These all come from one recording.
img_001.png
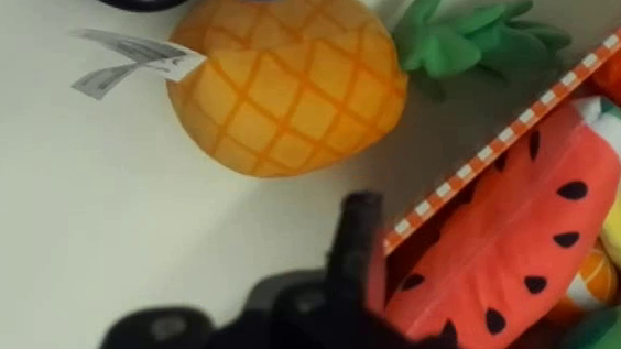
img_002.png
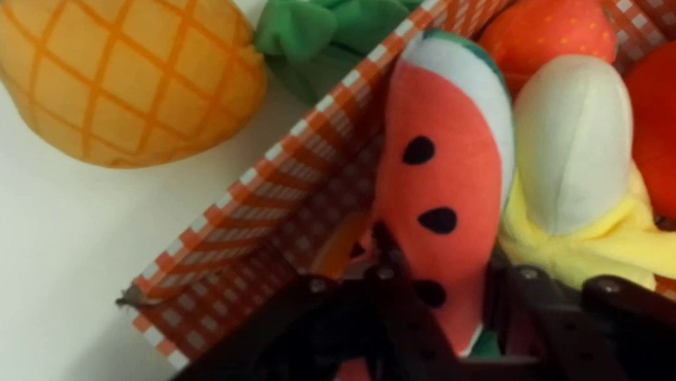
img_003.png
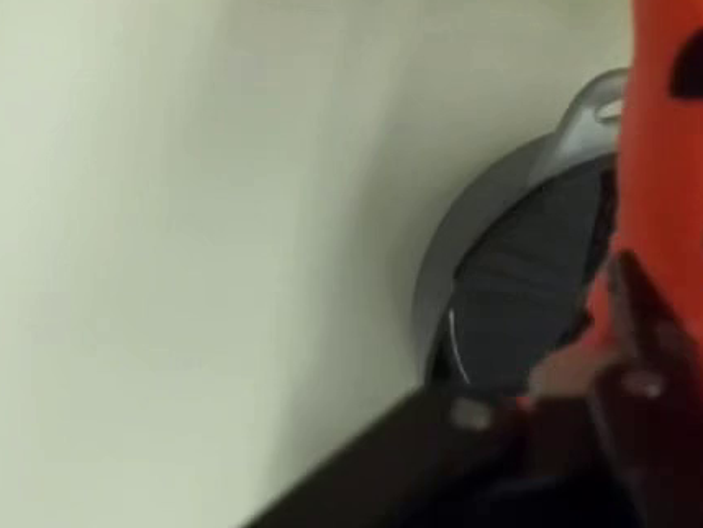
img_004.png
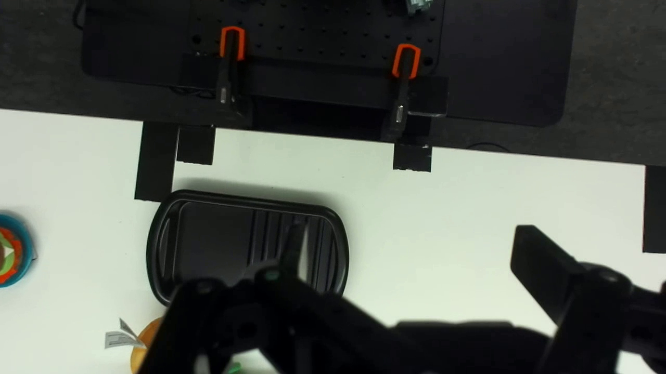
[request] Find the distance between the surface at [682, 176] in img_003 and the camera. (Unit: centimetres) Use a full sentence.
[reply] As far as I can tell, the surface at [682, 176] in img_003 is 13.6 cm from the camera.
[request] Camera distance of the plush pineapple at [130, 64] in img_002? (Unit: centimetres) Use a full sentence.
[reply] The camera's distance to the plush pineapple at [130, 64] in img_002 comes out to 15.5 cm.
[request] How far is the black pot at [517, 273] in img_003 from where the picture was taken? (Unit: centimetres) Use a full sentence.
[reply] In camera coordinates, the black pot at [517, 273] in img_003 has a depth of 26.5 cm.
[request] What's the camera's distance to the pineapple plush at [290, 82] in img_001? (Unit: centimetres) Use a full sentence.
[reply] The camera sees the pineapple plush at [290, 82] in img_001 at a depth of 31.3 cm.
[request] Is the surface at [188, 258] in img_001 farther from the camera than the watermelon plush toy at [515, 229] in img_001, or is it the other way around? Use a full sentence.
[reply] Between the watermelon plush toy at [515, 229] in img_001 and the surface at [188, 258] in img_001, the one that lies farther from the camera is the surface at [188, 258] in img_001.
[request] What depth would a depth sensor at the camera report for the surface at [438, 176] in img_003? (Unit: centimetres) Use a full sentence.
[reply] The depth of the surface at [438, 176] in img_003 is 34.1 cm.
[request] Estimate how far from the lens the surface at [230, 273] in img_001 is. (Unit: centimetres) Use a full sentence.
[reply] The surface at [230, 273] in img_001 is at a depth of 41.8 cm.
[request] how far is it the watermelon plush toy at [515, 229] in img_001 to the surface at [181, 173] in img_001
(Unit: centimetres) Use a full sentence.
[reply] As the crow flies, the watermelon plush toy at [515, 229] in img_001 to the surface at [181, 173] in img_001 is 17.8 cm.
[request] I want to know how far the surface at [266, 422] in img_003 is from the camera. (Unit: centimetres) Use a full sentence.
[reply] From where the picture was taken, the surface at [266, 422] in img_003 is about 34.8 cm away.
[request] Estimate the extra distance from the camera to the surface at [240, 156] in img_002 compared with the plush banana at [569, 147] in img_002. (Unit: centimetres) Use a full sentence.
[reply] The depth offset of the surface at [240, 156] in img_002 relative to the plush banana at [569, 147] in img_002 is 8.8 cm.
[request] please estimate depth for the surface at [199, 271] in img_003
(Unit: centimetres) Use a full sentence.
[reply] The estimated depth of the surface at [199, 271] in img_003 from the camera is 34.1 cm.
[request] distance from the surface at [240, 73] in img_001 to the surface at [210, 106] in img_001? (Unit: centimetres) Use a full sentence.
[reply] The Euclidean distance from the surface at [240, 73] in img_001 to the surface at [210, 106] in img_001 measures 1.8 cm.
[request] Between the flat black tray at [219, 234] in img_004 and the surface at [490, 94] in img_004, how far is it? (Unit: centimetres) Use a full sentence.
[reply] Between the surface at [490, 94] in img_004 and the flat black tray at [219, 234] in img_004, the distance is 39.3 cm.
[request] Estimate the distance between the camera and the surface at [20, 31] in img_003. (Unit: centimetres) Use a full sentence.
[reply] The camera sees the surface at [20, 31] in img_003 at a depth of 33.1 cm.
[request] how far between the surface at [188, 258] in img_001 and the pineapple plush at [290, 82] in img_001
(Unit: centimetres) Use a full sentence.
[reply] The 3D distance between the surface at [188, 258] in img_001 and the pineapple plush at [290, 82] in img_001 comes to 13.9 cm.
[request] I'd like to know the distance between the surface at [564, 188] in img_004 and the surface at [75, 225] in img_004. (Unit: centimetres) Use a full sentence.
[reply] The straight-line distance between the surface at [564, 188] in img_004 and the surface at [75, 225] in img_004 is 65.9 cm.
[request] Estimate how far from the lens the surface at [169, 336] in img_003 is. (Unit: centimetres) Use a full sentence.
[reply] The camera sees the surface at [169, 336] in img_003 at a depth of 34.4 cm.
